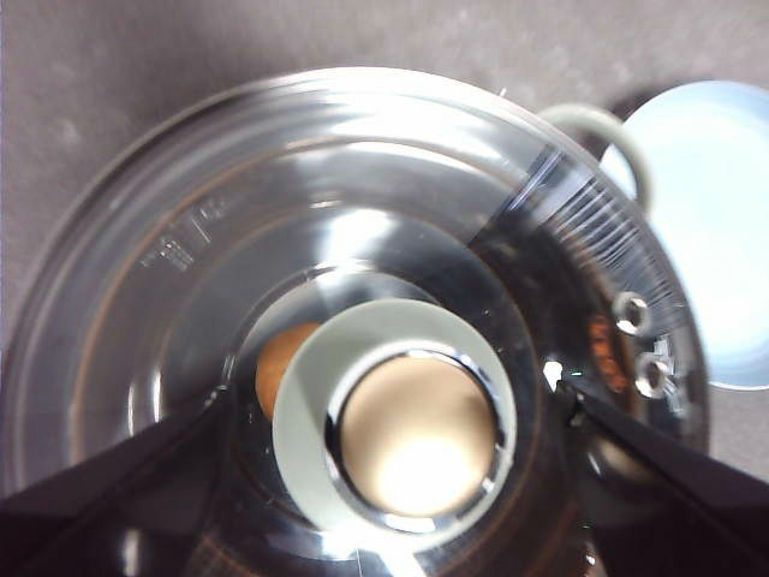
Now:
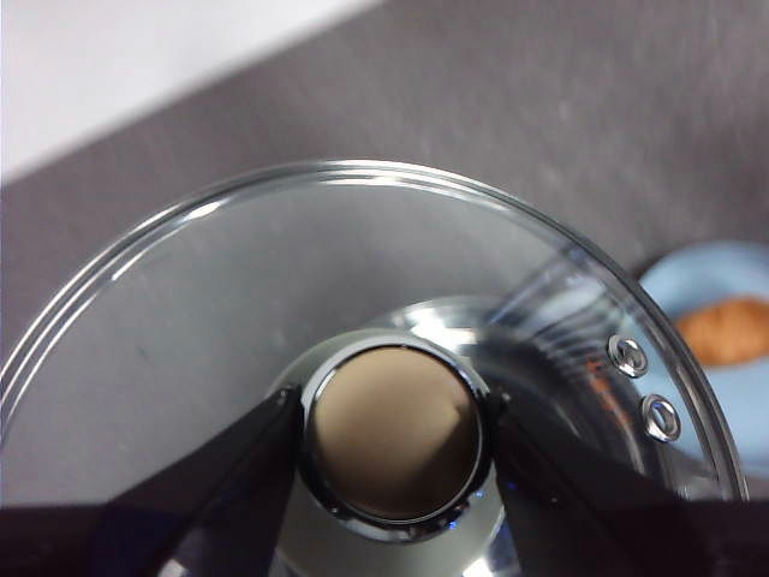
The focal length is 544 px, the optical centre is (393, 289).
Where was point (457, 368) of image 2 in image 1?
moved
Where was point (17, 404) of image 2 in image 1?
out of view
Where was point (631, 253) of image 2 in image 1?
[615, 79]
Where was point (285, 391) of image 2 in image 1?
on the gripper
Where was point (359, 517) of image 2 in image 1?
moved
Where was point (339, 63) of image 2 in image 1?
out of view
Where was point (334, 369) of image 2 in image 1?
moved
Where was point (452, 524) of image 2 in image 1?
moved
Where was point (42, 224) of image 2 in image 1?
out of view
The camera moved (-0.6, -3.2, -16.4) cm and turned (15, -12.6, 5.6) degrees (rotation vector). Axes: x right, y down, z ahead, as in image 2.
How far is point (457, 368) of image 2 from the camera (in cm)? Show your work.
Match in image 1: it moved, so can't triangulate
Depth ~ 11.9 cm
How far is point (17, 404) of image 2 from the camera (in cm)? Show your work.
Match in image 1: out of view, so can't triangulate
Depth ~ 16.5 cm
